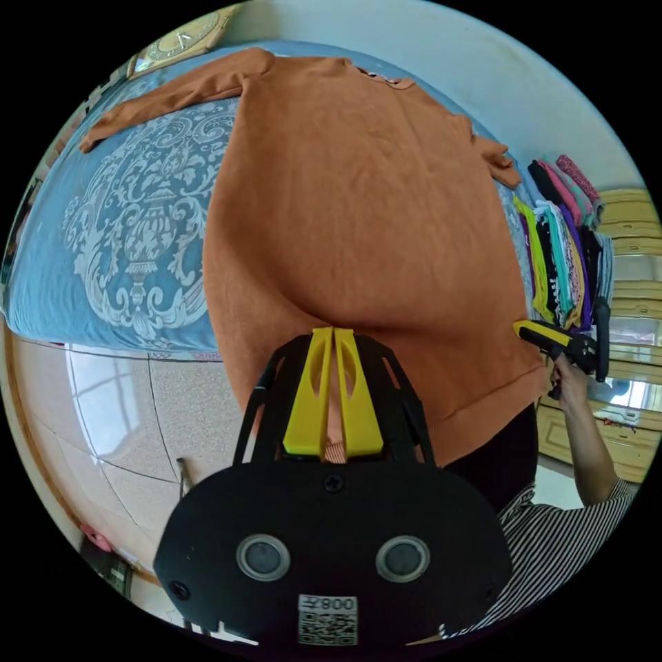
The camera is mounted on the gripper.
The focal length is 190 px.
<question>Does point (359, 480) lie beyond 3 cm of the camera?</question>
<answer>yep</answer>
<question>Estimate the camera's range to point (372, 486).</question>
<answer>4.7 cm</answer>
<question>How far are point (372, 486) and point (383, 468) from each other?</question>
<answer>0.7 cm</answer>
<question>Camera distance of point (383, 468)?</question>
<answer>5.1 cm</answer>
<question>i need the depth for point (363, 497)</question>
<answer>4.4 cm</answer>
